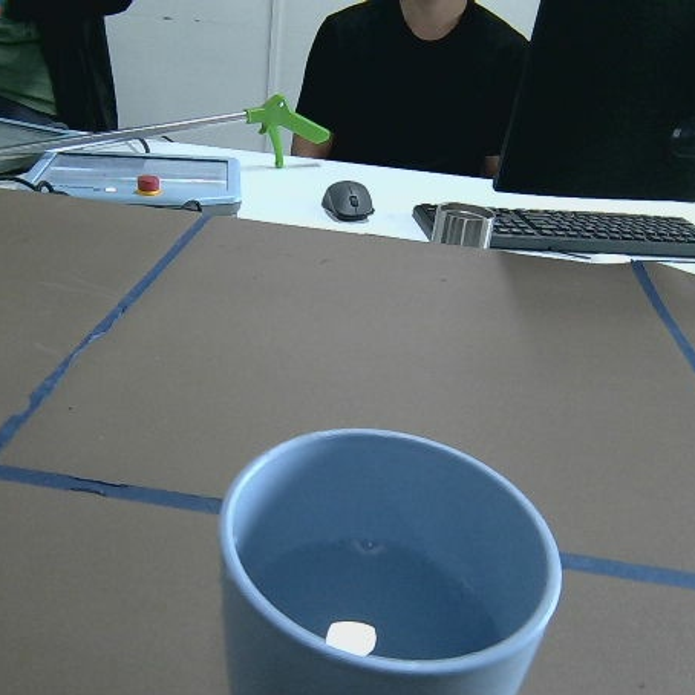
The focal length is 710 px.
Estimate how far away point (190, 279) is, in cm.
54.3
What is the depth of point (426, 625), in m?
0.211
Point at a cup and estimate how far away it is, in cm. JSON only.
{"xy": [394, 573], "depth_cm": 21.5}
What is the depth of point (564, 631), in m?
0.275
